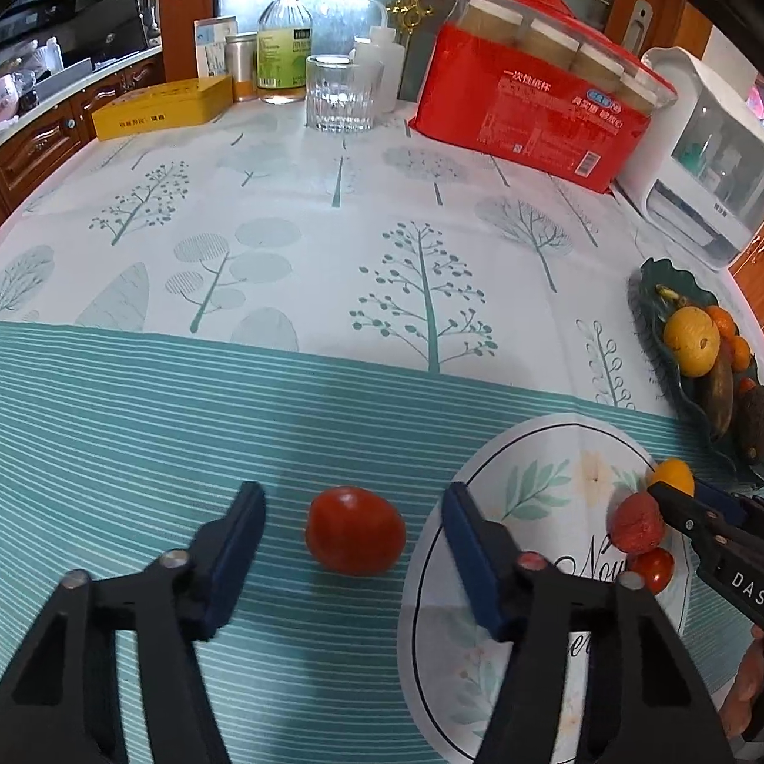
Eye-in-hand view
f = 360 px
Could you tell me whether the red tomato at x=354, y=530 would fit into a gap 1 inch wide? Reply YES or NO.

NO

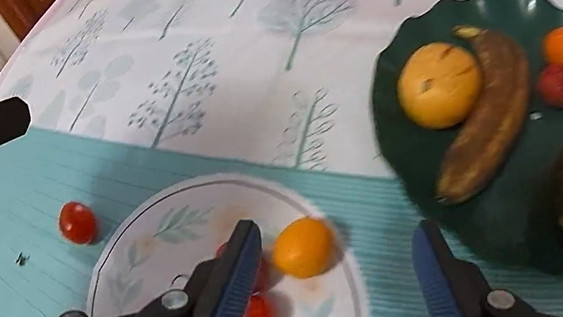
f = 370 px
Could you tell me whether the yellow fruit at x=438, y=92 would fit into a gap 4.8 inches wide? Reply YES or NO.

YES

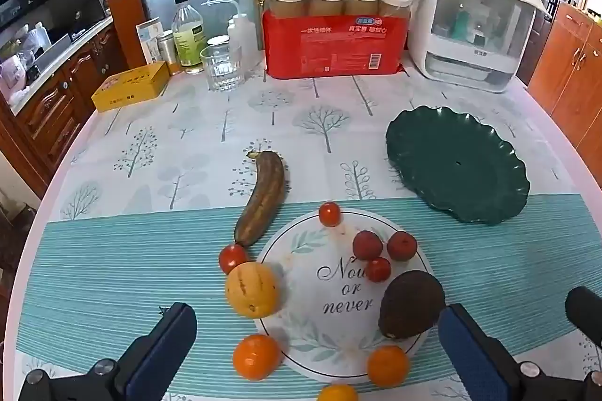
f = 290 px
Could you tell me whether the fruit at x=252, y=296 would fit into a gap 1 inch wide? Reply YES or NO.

NO

